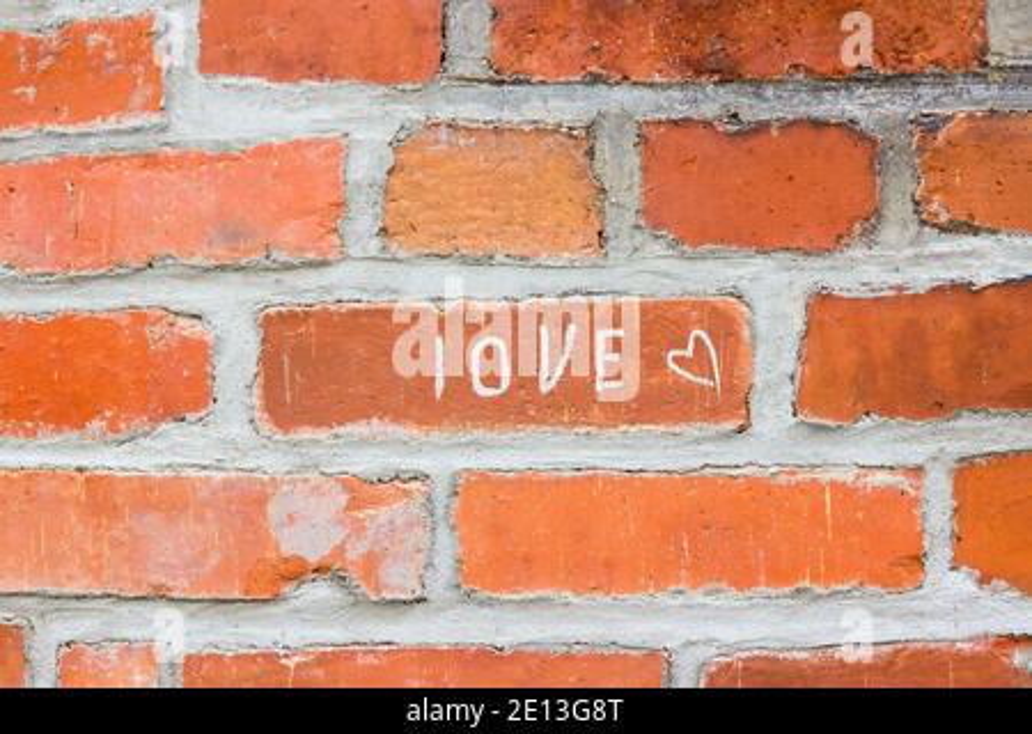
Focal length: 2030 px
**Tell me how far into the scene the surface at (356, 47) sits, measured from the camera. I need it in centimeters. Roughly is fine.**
98 centimeters

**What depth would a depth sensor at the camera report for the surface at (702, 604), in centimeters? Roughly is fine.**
97 centimeters

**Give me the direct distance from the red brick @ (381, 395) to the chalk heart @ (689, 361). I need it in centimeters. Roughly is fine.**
15 centimeters

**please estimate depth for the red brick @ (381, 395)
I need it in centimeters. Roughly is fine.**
98 centimeters

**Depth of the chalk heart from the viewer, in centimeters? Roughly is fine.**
97 centimeters

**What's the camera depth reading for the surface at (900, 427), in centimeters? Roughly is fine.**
97 centimeters

